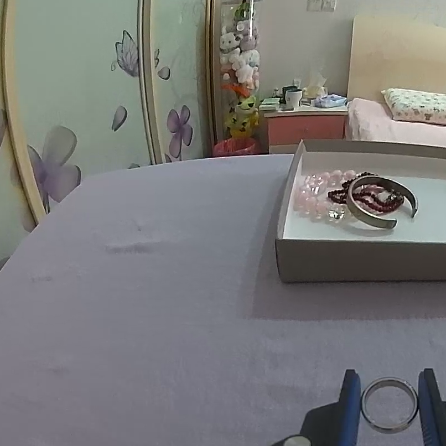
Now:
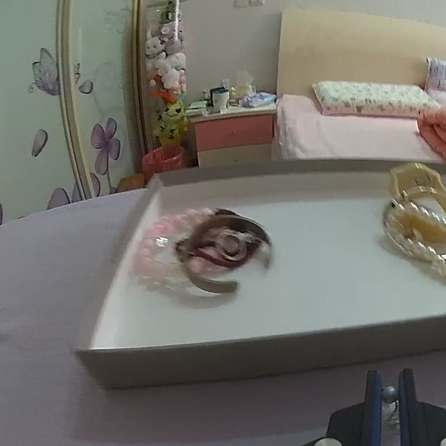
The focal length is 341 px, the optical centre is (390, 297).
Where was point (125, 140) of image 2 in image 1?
[197, 128]
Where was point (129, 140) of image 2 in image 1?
[201, 128]
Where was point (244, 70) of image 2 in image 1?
[316, 72]
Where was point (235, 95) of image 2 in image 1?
[307, 95]
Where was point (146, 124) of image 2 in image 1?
[217, 116]
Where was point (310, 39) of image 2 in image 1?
[380, 47]
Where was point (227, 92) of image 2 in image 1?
[299, 91]
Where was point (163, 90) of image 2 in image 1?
[237, 84]
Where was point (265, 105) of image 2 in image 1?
[336, 106]
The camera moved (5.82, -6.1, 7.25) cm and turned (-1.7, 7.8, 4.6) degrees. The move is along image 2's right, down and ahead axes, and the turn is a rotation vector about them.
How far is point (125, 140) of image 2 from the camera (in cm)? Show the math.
In image 1: (197, 128)
Lens distortion: too large to triangulate
Estimated depth ~ 129.4 cm
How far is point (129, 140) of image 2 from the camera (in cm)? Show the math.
In image 1: (201, 128)
Lens distortion: too large to triangulate
Estimated depth ~ 134.2 cm
